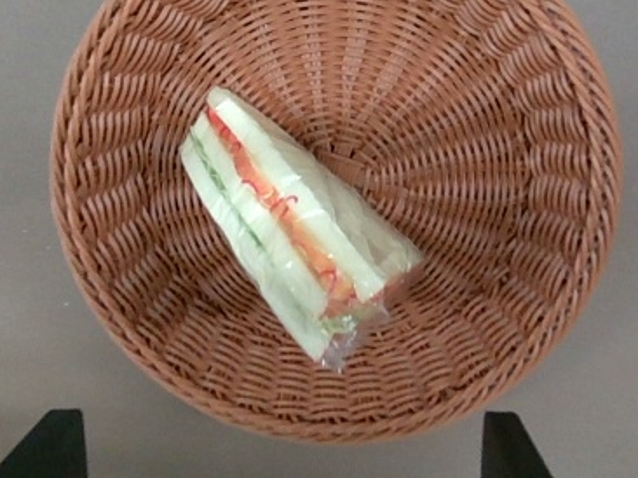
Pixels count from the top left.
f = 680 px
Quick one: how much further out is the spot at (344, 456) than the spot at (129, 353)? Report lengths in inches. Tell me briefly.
About 3.0 inches further away.
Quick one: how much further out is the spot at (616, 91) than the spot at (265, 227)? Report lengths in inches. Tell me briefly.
About 2.3 inches further away.
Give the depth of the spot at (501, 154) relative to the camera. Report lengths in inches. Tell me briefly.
Roughly 14.8 inches.
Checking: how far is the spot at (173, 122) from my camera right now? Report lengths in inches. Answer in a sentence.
I'd estimate 15.0 inches.
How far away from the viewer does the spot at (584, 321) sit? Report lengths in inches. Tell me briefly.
Estimated at 16.6 inches.
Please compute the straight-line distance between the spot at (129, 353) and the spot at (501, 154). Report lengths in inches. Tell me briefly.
approx 9.3 inches
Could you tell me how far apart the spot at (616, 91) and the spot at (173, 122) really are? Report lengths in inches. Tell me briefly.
About 9.9 inches, straight-line.
